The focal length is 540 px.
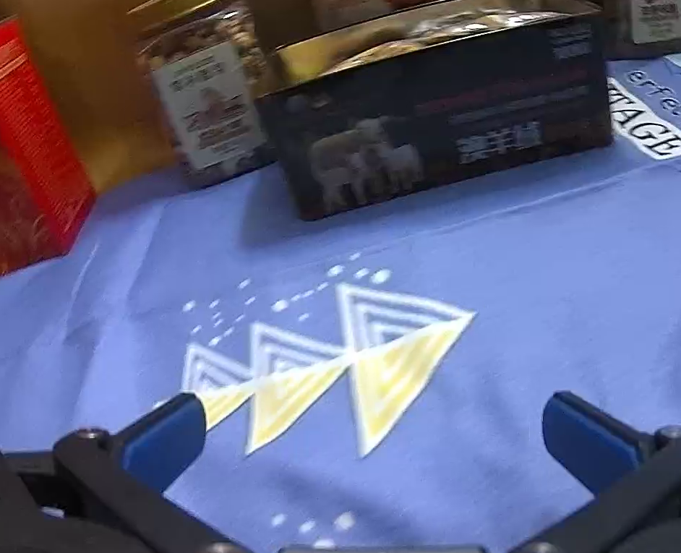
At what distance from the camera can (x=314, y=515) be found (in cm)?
17.6

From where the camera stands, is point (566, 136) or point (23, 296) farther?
point (23, 296)

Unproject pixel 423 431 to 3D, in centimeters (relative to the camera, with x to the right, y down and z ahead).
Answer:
(3.0, 5.6, 18.8)

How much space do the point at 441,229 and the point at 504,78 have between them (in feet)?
0.300

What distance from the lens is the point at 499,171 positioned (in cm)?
30.2

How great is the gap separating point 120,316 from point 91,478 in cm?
23.7

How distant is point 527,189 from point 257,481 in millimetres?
203

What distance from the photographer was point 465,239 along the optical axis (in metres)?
0.259

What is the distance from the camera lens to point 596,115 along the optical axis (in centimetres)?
28.0

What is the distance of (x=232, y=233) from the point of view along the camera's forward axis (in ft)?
1.098

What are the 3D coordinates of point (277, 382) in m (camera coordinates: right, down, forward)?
(-0.027, 0.046, 0.230)

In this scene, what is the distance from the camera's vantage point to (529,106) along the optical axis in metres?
0.277

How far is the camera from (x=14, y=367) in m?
0.291

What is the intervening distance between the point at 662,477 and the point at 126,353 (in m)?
0.254

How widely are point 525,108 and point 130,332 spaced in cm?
25.2

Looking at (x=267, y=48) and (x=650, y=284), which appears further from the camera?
(x=267, y=48)

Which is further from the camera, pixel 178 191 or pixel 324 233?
pixel 178 191

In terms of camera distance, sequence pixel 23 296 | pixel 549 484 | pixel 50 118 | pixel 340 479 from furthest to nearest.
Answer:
pixel 50 118 > pixel 23 296 > pixel 340 479 > pixel 549 484

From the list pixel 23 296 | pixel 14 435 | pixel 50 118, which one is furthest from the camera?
pixel 50 118

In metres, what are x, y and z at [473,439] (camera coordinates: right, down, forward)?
(0.046, 0.057, 0.178)

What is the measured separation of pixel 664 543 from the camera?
0.168ft

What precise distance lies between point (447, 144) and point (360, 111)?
52 mm

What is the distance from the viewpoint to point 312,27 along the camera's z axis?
0.432m
